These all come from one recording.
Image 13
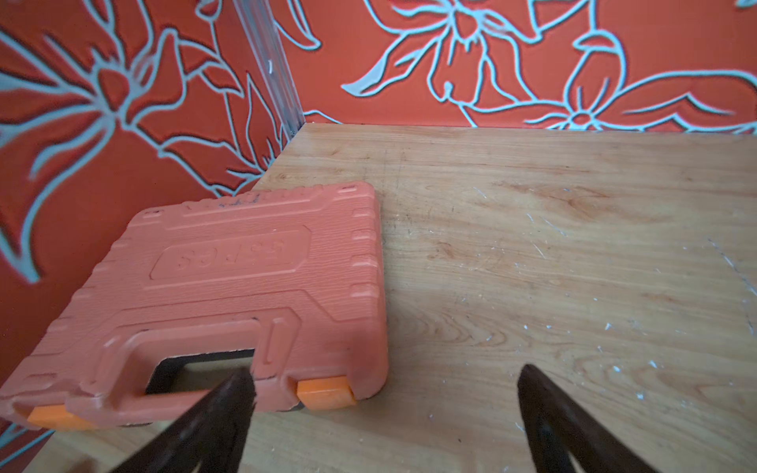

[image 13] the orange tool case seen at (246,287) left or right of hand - Left.
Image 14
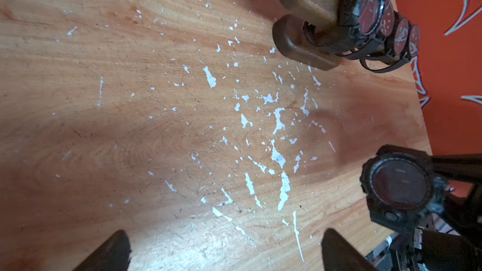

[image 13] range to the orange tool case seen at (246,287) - 0.207 metres.
